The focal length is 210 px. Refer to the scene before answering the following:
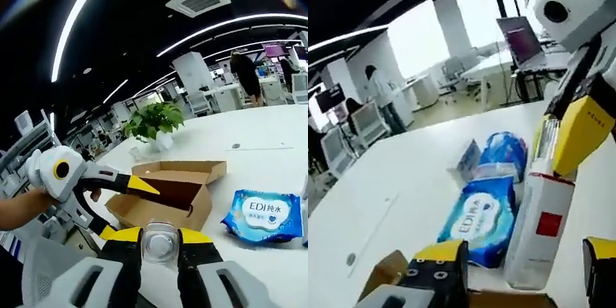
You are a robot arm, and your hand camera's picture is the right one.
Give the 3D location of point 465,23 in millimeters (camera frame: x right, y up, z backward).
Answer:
(-117, 3076, -4345)

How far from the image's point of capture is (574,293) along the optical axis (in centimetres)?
19.1

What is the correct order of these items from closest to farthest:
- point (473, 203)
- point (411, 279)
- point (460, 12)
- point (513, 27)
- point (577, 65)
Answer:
point (411, 279) → point (577, 65) → point (473, 203) → point (513, 27) → point (460, 12)

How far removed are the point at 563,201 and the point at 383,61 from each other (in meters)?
6.494

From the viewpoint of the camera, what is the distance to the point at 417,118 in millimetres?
4601

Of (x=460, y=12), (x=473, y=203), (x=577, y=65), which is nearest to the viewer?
(x=577, y=65)

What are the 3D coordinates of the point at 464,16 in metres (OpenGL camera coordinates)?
(-0.189, 3.237, -4.271)

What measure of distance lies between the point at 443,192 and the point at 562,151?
1.364ft

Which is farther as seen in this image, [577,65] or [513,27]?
[513,27]

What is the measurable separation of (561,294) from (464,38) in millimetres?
5258

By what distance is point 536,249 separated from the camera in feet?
0.374

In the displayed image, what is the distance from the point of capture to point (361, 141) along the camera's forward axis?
107.93 inches

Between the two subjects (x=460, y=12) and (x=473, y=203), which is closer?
(x=473, y=203)

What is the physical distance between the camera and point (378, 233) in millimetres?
469

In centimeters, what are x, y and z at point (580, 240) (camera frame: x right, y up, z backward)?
(16.2, -12.8, -24.8)

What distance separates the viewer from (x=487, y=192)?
1.246 feet

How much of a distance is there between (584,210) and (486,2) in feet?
16.692

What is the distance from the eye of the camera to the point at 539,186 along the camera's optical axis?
118 mm

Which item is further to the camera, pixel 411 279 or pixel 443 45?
pixel 443 45

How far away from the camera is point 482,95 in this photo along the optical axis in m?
2.396

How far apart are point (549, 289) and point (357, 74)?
7.349 metres

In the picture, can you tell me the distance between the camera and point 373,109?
113.39 inches

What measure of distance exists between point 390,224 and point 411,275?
1.479ft
